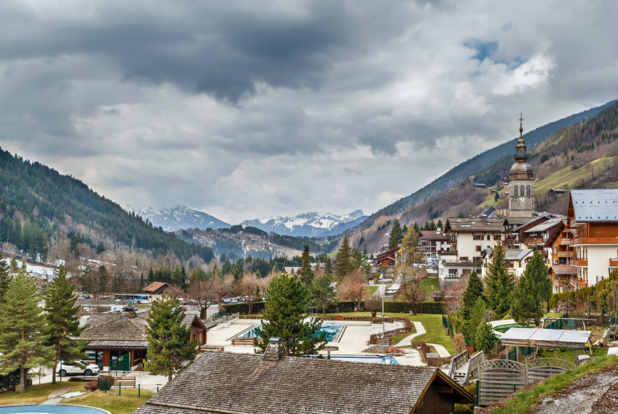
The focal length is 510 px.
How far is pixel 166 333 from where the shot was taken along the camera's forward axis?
38.2 metres

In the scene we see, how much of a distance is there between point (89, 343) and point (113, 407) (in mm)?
12036

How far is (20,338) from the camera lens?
38.8 metres

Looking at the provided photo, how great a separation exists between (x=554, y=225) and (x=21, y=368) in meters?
62.1

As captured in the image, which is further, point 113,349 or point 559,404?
point 113,349

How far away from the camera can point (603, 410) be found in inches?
530

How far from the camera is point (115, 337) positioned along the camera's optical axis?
46.8 m

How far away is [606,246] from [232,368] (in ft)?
120

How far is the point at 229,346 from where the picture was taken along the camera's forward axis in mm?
55594

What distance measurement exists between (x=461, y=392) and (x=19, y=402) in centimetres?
2982

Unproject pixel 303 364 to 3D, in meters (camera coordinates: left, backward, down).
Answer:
(0.25, -24.36, 7.58)

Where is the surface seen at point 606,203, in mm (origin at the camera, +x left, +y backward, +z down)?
(-26433, -45188, -322)

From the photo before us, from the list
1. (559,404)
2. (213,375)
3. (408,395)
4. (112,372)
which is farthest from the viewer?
(112,372)

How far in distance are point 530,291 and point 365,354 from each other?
1755cm

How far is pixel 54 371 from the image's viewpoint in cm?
4038

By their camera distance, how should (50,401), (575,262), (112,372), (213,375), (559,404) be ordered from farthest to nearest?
(575,262), (112,372), (50,401), (213,375), (559,404)

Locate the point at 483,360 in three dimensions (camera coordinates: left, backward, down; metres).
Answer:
(-9.84, -28.62, 8.67)

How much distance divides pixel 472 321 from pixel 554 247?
1000 inches

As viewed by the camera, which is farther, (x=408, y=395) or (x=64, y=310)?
(x=64, y=310)

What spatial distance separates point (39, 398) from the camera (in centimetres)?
3612

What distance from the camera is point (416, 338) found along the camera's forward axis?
57500 millimetres

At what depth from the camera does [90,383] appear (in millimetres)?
38406

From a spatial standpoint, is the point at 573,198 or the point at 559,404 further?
the point at 573,198
